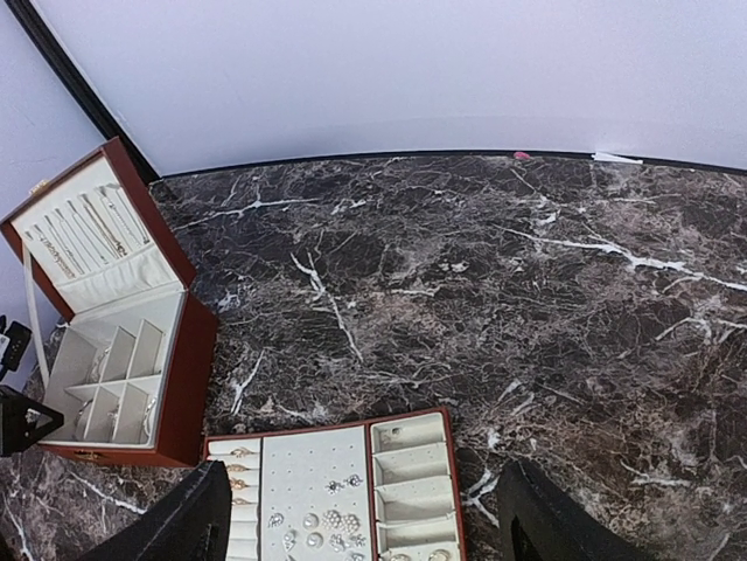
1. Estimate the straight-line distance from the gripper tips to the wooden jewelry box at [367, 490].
18.9cm.
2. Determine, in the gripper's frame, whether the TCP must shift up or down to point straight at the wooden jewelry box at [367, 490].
Down.
